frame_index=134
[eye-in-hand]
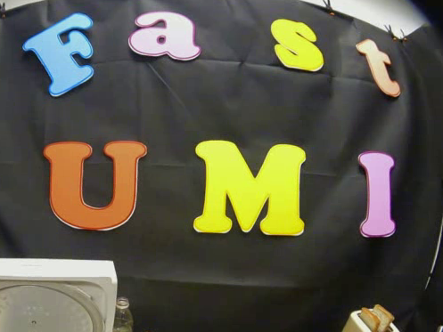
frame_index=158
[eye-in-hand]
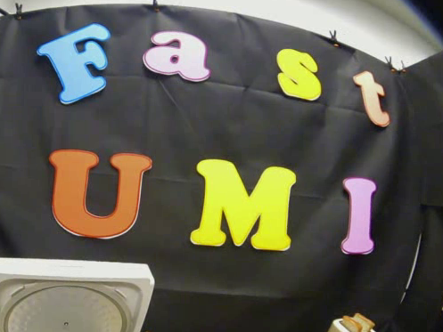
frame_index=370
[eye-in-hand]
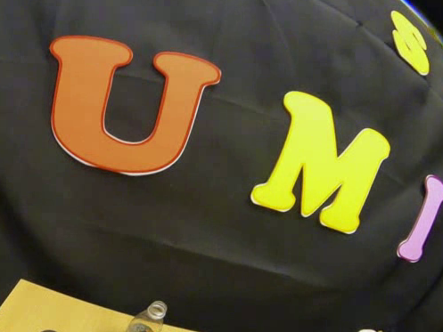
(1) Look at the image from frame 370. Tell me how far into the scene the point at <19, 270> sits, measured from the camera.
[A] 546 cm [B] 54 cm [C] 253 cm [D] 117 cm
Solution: [B] 54 cm
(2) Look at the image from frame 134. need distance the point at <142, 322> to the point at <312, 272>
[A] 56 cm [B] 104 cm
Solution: [A] 56 cm
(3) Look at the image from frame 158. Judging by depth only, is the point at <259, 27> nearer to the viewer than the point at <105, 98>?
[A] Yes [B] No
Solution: [B] No
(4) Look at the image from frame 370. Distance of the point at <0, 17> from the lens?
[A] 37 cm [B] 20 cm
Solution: [A] 37 cm
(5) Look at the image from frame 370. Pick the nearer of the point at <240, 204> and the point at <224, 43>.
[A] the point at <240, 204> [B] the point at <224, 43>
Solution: [B] the point at <224, 43>
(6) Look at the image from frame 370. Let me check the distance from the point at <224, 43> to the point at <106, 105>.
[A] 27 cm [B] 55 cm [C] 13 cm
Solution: [A] 27 cm
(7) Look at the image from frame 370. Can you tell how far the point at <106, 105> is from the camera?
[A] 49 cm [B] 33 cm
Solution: [A] 49 cm
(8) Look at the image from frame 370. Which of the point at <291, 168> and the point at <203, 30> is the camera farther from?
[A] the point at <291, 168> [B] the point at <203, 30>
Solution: [A] the point at <291, 168>
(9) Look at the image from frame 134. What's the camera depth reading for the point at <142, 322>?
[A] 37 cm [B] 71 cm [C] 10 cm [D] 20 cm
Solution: [B] 71 cm
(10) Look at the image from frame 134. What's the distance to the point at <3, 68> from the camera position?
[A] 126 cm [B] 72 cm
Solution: [B] 72 cm
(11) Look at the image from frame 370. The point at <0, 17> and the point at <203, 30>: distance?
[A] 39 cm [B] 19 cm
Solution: [A] 39 cm
